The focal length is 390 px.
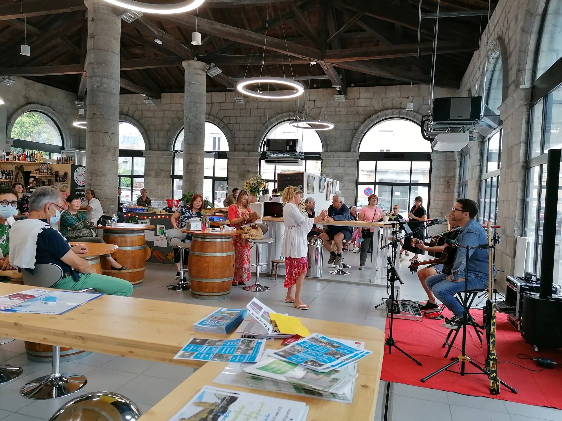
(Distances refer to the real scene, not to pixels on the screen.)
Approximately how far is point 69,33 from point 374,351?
585 inches

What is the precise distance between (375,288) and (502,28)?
536 cm

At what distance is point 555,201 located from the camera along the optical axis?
11.0ft

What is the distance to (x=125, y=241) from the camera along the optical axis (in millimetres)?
5602

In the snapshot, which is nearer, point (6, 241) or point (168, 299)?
point (6, 241)

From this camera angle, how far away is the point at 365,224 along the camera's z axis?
6.48 meters

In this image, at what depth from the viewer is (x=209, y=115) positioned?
1623 cm

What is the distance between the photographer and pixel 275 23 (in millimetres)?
10633

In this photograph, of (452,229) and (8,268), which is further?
(452,229)

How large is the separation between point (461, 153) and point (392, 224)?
785 cm

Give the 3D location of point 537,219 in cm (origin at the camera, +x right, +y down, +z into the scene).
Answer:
(360, 13, 546)

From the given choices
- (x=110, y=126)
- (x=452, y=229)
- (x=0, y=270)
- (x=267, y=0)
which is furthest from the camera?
(x=267, y=0)

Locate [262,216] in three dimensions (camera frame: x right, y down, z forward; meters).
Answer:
(-0.34, 0.12, 7.20)

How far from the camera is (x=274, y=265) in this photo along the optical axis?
7.12 metres

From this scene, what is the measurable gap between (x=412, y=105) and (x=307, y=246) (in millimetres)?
8770

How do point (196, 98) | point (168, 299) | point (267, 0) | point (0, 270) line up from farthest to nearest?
point (196, 98)
point (267, 0)
point (168, 299)
point (0, 270)

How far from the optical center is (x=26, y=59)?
1419 cm

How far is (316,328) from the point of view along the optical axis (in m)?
1.83

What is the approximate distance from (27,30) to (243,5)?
25.5ft

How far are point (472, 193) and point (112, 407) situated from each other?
398 inches

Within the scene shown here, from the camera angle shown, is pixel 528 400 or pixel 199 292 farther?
pixel 199 292

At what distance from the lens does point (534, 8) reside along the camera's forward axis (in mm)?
5402

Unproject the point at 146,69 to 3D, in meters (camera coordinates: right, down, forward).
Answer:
(-5.46, -5.76, 15.84)
